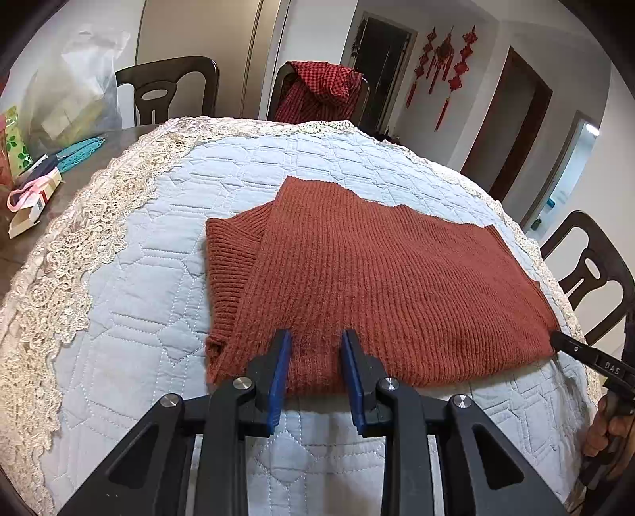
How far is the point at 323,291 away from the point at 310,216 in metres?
0.076

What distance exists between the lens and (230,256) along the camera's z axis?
15.1 cm

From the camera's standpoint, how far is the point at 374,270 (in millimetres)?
165

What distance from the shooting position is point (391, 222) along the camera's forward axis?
230mm

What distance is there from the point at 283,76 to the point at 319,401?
1113 mm

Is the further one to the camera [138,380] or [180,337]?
[180,337]

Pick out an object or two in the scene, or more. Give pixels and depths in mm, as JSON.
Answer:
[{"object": "quilted light-blue tablecloth", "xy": [139, 318], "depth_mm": 123}, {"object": "rust-red knit sweater", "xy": [377, 285], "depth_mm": 156}, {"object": "red checked garment", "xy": [322, 91], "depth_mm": 742}]

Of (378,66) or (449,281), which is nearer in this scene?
(449,281)

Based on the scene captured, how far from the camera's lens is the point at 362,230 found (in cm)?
20.4

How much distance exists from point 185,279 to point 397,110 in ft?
12.151

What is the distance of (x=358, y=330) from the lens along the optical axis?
0.132 m

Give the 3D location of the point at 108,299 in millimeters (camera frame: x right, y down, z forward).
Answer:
(-141, 18, 123)

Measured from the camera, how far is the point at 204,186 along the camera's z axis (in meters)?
0.229

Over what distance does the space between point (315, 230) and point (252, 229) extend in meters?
0.047

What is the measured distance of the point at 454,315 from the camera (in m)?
0.150

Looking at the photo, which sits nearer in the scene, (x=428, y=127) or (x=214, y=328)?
(x=214, y=328)

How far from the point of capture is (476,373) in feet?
0.431

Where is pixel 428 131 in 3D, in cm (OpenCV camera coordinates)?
(130.8, -161.3, 222.7)
